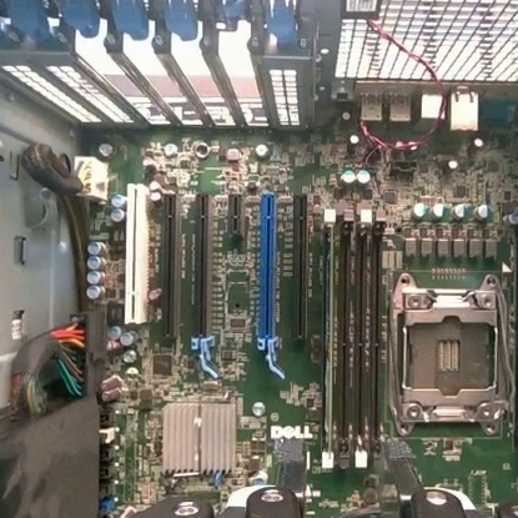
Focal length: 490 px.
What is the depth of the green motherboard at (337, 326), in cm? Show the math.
True size ≈ 25.2 cm
Edge pixels: (334, 123), (341, 511)
Size in pixels = sqrt((341 - 334)^2 + (511 - 123)^2) = 388 px
Depth = focal length * true size / size in pixels = 490 * 25.2 / 388 = 31.8 cm
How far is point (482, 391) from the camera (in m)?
0.314
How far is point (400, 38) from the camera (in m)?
0.235
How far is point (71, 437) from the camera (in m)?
0.258
